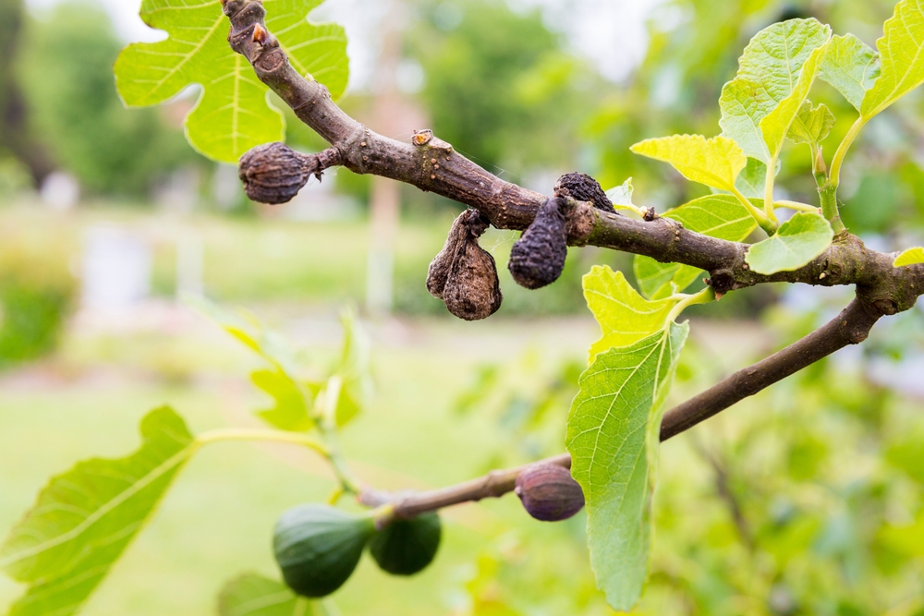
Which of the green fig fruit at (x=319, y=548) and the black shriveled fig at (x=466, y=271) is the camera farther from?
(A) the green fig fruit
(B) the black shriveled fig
A
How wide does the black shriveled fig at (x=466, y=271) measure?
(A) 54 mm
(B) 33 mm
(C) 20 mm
C
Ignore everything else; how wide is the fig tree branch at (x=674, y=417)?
8 mm.
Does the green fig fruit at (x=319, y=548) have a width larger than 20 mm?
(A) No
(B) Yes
B
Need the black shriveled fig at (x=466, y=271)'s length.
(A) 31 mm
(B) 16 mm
A
